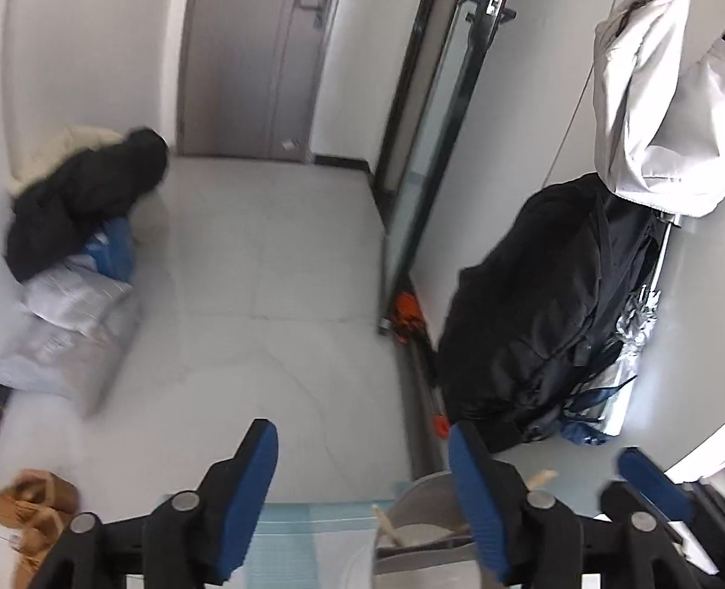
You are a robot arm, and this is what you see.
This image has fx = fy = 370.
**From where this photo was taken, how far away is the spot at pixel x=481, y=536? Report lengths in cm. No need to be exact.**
About 8 cm

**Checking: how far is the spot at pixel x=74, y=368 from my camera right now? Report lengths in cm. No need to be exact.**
About 68 cm

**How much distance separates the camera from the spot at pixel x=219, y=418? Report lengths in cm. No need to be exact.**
About 82 cm

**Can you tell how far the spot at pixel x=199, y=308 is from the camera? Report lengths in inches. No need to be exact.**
About 43 in

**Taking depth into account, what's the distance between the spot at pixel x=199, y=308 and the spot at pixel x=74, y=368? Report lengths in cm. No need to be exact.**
About 47 cm

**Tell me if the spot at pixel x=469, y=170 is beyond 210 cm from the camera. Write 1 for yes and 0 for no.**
0

